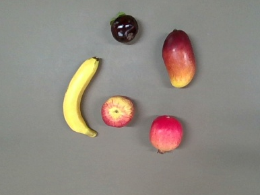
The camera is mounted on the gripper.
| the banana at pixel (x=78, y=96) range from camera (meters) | 0.62 |
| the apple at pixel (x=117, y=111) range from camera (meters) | 0.58 |
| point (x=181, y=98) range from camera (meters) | 0.61 |
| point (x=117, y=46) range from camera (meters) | 0.63 |
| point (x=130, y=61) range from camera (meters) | 0.63 |
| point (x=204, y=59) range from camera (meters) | 0.60 |
